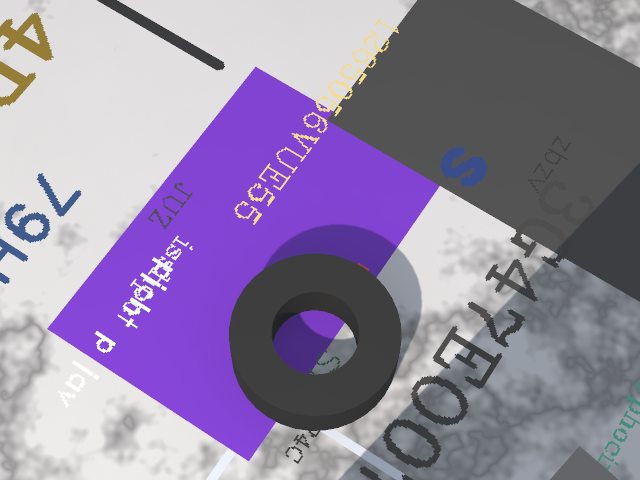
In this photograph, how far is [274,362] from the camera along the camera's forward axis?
1.541 ft

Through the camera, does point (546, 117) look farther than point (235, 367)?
Yes

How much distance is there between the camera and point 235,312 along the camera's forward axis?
1.566ft

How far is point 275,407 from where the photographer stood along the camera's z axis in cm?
46.4

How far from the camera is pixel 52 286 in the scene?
501 mm

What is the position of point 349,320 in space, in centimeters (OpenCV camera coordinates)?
(1.1, 3.0, 49.0)

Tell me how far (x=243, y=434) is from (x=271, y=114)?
0.14 meters

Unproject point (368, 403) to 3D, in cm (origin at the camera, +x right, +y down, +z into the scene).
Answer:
(1.8, 5.9, 47.1)

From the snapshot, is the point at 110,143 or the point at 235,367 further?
the point at 110,143

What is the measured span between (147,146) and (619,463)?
0.22 m

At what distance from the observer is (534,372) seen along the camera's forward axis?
0.49 m

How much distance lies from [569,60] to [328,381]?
18.1 cm

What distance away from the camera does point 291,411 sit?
0.46m

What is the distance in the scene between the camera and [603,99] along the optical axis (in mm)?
540

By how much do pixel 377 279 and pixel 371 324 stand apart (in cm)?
1.8

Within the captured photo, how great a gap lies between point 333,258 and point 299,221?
33 millimetres

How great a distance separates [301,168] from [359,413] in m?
0.11

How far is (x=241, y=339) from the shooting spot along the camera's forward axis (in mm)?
473

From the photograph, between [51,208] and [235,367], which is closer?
[235,367]

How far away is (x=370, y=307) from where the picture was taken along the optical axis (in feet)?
1.57

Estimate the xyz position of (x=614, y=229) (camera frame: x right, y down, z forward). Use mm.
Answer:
(116, -4, 515)
